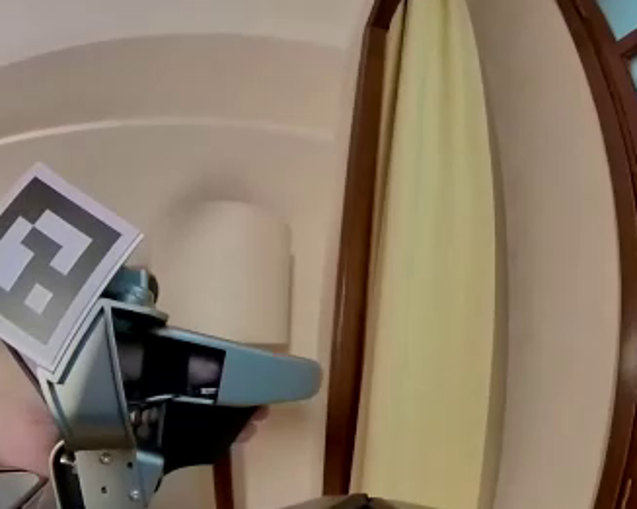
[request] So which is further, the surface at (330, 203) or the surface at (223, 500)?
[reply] The surface at (330, 203).
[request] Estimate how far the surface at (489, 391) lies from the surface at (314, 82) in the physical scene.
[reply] ~149.8 cm.
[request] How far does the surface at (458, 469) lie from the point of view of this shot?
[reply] ~30.0 cm.
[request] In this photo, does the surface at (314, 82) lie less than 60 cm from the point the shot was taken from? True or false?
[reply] False.
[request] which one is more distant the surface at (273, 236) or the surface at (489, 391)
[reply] The surface at (273, 236).
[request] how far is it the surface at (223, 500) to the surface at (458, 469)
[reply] ~86.2 cm.
